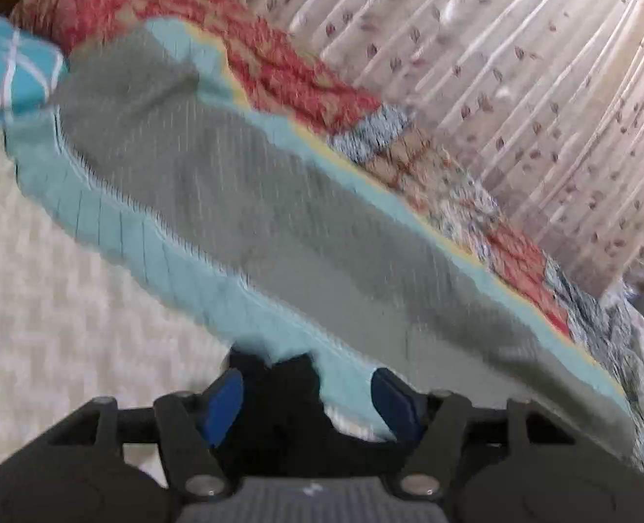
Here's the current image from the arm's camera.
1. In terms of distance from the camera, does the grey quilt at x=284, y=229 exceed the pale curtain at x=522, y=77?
no
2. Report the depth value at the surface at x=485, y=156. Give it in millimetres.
about 1109 mm
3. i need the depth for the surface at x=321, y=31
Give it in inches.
about 39.4 in
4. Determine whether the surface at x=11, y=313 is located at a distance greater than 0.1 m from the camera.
yes
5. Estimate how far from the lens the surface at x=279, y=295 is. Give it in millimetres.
about 413 mm
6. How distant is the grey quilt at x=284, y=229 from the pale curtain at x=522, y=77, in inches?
about 40.1 in
